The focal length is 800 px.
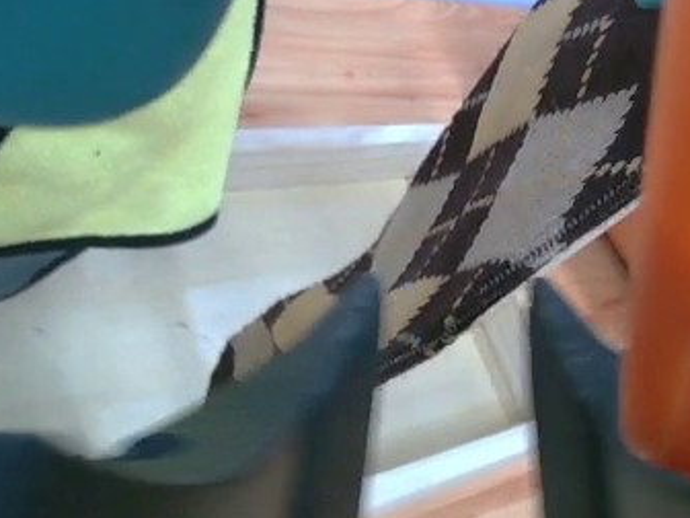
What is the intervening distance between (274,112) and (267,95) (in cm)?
1.4

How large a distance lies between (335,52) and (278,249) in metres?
0.204

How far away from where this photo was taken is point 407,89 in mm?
663

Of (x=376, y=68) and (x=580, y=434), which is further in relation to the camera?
(x=376, y=68)

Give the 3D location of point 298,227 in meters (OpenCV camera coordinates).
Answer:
(-0.029, -0.022, 0.543)

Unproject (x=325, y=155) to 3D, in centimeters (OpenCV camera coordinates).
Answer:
(-1.2, -6.9, 53.7)

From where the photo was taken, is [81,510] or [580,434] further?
[580,434]

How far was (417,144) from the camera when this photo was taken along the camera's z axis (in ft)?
1.861

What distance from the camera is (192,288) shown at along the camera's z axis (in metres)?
0.492

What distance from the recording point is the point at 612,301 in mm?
639

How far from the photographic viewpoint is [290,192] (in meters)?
0.555

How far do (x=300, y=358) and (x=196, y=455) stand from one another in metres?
0.032

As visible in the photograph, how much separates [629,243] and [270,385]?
0.592 m

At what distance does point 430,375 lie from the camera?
526 mm

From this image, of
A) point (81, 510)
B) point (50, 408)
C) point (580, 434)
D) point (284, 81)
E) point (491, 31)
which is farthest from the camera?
point (491, 31)

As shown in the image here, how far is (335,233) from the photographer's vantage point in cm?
55.3

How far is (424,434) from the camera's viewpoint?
0.505m
